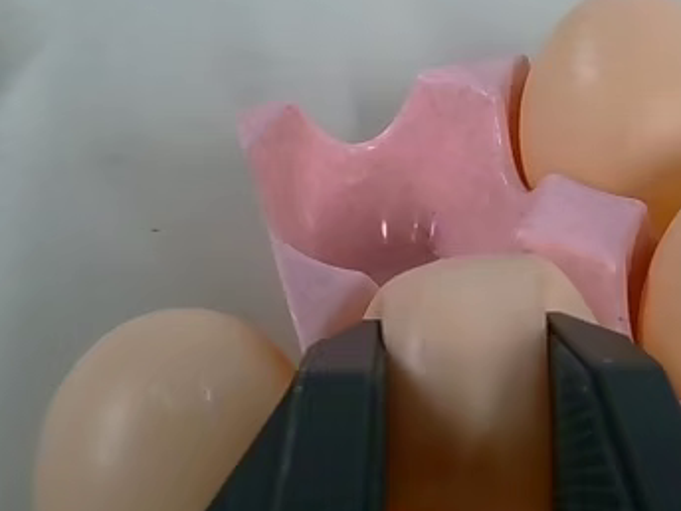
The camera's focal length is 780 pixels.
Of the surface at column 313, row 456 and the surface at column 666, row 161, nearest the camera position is the surface at column 313, row 456.
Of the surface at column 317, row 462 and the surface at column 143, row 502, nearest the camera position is the surface at column 317, row 462.
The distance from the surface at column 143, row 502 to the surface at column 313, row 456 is 3.6cm.
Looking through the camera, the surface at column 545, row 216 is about 11.7cm away.
